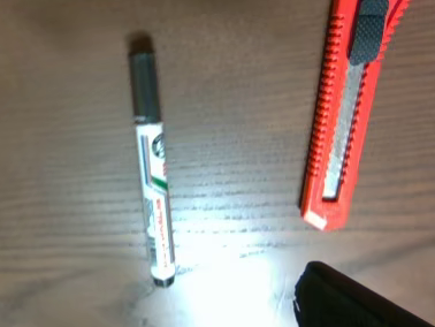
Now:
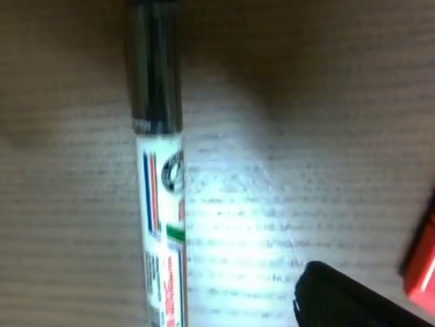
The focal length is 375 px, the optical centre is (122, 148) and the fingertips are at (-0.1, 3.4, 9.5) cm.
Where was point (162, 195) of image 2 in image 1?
[152, 160]
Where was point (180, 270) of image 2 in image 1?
[166, 207]
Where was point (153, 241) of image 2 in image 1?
[149, 189]
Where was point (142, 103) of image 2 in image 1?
[139, 107]
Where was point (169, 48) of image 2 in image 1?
[152, 77]
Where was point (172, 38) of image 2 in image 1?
[153, 71]
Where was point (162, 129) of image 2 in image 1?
[151, 120]
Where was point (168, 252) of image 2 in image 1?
[158, 196]
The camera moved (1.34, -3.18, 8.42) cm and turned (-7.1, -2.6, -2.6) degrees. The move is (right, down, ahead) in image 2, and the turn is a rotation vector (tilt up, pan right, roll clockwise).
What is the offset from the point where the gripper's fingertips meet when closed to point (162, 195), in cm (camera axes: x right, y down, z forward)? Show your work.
In image 1: (152, 160)
Lens distortion: small
Corrected for the turn = (152, 160) rotated by (7.1, 2.6, 2.6) degrees = (170, 115)
Shift in y = 115 − 195 = -80 px
Pixels from centre = 115 − 148 = -33 px
Depth = (focal length × move down − pixels from centre × move ahead) ÷ shift = (375 × (-3.18) − (-33) × 8.42) ÷ (-80) = (-1192.5 − (-277.86)) ÷ (-80) = -914.64 ÷ (-80) = 11.4 cm
Right of the camera = (x − centre x) × depth ÷ focal length = (162 − 122) × 11.4 ÷ 375 = 1.2 cm
Down from the camera = (y − centre y) × depth ÷ focal length = (195 − 148) × 11.4 ÷ 375 = 1.4 cm
From the fingertips = (right, down, depth) − fingertips = (1.2, 1.4, 11.4) − (-0.1, 3.4, 9.5) = (1.3, -2.0, 1.9) cm
If I closed now, would that point be between the fingertips? no
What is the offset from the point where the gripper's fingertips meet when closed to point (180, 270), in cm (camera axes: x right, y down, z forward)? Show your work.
In image 1: (166, 207)
Lens distortion: small
Corrected for the turn = (166, 207) rotated by (7.1, 2.6, 2.6) degrees = (181, 163)
Shift in y = 163 − 270 = -107 px
Pixels from centre = 163 − 148 = 15 px
Depth = (focal length × move down − pixels from centre × move ahead) ÷ shift = (375 × (-3.18) − 15 × 8.42) ÷ (-107) = (-1192.5 − 126.3) ÷ (-107) = -1318.8 ÷ (-107) = 12.3 cm
Right of the camera = (x − centre x) × depth ÷ focal length = (180 − 122) × 12.3 ÷ 375 = 1.9 cm
Down from the camera = (y − centre y) × depth ÷ focal length = (270 − 148) × 12.3 ÷ 375 = 4.0 cm
From the fingertips = (right, down, depth) − fingertips = (1.9, 4.0, 12.3) − (-0.1, 3.4, 9.5) = (2.0, 0.6, 2.8) cm
If I closed now, would that point be between the fingertips? no
